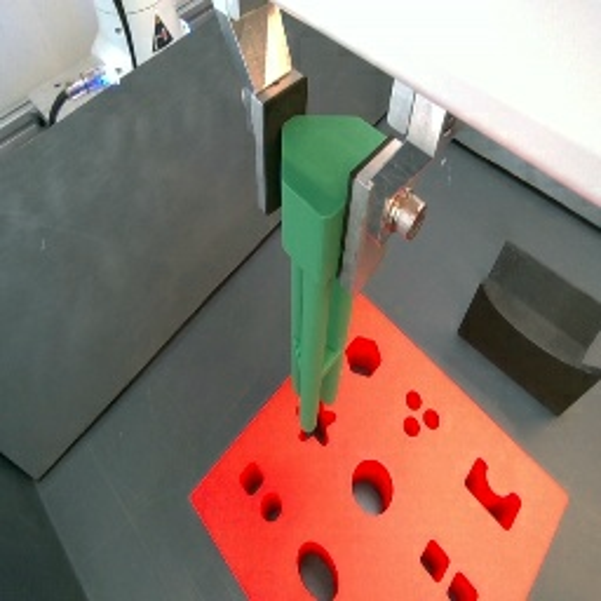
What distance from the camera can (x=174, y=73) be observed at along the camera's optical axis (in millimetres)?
336

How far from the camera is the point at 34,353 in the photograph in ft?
1.059

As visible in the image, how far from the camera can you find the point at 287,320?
450 millimetres

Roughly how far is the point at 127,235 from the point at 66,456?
192 mm

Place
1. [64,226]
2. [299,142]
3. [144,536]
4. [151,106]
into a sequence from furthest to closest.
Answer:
1. [144,536]
2. [151,106]
3. [64,226]
4. [299,142]

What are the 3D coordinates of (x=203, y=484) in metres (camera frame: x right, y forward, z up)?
(-0.079, 0.320, -0.119)

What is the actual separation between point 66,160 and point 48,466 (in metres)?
0.238

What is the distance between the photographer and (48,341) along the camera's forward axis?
1.078 ft

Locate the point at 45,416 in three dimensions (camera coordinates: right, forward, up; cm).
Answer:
(-24.1, 35.4, -8.3)

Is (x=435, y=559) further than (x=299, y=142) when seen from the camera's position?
Yes

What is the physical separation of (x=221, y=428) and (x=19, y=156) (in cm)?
25.3

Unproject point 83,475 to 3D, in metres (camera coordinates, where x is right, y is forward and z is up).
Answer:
(-0.217, 0.376, -0.133)

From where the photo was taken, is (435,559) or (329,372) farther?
(435,559)

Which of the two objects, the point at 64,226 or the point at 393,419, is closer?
the point at 64,226

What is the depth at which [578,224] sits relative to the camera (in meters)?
0.500

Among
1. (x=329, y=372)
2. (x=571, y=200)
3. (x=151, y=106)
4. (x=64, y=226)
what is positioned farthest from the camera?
(x=571, y=200)

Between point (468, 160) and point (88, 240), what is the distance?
0.526m

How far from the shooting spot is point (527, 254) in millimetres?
444

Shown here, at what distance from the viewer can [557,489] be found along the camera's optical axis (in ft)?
1.016

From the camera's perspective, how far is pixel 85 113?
0.286 m

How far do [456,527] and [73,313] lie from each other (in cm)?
36.3

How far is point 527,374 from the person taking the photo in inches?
15.19

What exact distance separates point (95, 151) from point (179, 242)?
123mm
